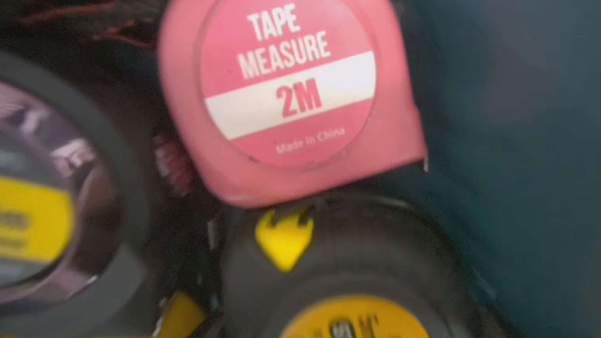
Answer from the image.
required vertical gripper shift to the tape measure at <24, 161>, wrist frame (metres; use signs: + is up): 0.060
lateral correction for the tape measure at <24, 161>: left
the tape measure at <24, 161> camera range (metres): 0.053
